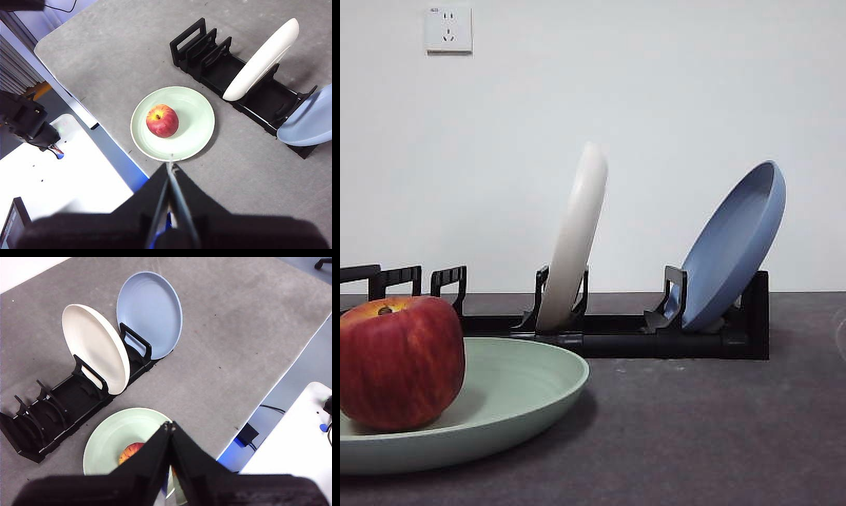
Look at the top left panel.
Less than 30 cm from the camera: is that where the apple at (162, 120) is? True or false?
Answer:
False.
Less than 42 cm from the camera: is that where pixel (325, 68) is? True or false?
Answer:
False.
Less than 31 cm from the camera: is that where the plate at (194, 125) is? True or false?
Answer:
False.
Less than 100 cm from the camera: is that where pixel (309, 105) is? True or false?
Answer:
True.
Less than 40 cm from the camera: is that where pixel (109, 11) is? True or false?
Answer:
False.
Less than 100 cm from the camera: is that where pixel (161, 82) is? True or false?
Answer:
True.
